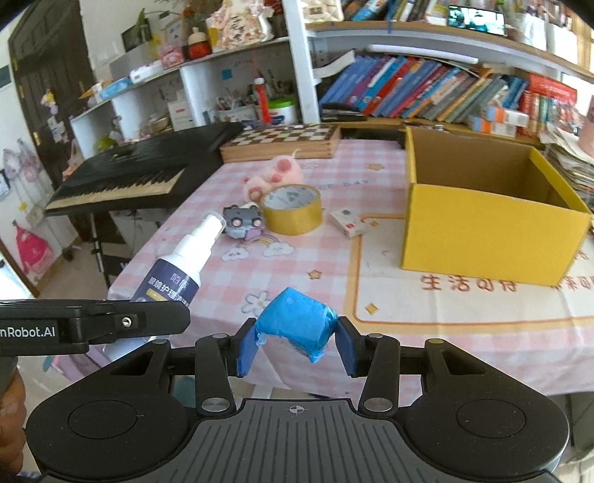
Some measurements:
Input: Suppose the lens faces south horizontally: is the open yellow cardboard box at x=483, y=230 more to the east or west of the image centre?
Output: West
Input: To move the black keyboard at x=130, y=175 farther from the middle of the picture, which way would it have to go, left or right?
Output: Left
